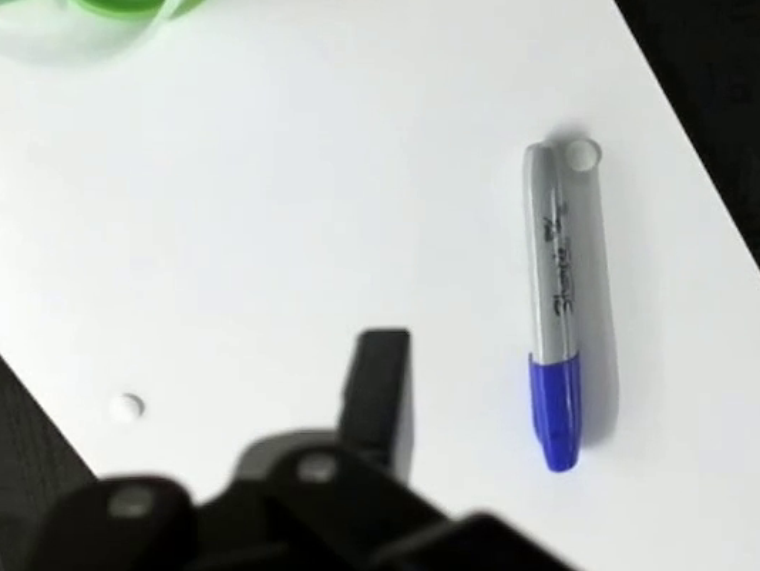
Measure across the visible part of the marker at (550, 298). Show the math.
Real size ≈ 13.4 cm
Edge pixels: (542, 144), (560, 472)
Apparent size = √((560 - 542)² + (472 - 144)²) = 328 px
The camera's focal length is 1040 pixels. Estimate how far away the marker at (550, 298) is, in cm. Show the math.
Depth = focal length × real size / apparent size = 1040 × 13.4 / 328 = 42.5 cm
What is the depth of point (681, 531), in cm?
45.3
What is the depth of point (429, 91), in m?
0.399
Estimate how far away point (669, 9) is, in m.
0.956
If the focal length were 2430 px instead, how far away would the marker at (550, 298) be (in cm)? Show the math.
Depth = focal length × real size / apparent size = 2430 × 13.4 / 328 = 99.3 cm
